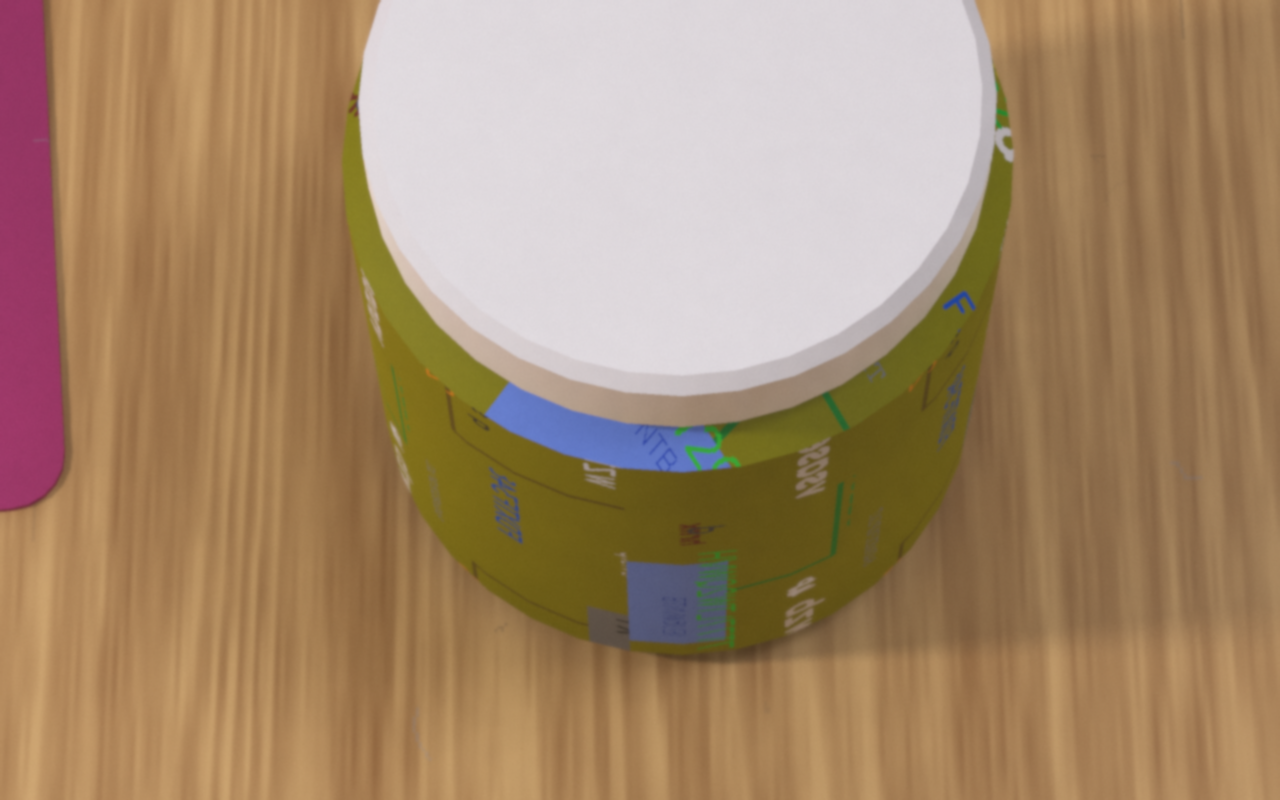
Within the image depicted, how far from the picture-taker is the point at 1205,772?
0.59 metres

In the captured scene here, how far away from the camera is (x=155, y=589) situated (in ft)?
1.97

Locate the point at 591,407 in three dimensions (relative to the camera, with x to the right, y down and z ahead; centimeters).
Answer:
(-0.6, 0.1, 50.7)

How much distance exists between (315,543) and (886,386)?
0.12m

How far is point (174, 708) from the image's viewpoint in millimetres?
592

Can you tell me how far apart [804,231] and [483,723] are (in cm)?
11.9

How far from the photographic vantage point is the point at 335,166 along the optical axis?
0.62m

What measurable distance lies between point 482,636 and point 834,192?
119mm

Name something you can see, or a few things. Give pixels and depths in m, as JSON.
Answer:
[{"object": "jar", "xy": [677, 294], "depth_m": 0.502}]

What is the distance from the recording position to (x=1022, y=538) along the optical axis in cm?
60.1

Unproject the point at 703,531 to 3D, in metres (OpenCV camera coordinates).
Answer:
(0.009, 0.018, 0.537)

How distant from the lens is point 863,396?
1.692 feet

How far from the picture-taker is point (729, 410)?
1.658ft

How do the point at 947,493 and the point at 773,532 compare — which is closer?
the point at 773,532

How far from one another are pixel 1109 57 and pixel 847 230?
0.14m

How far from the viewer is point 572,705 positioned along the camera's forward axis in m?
0.59

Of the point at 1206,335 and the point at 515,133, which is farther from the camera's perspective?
the point at 1206,335
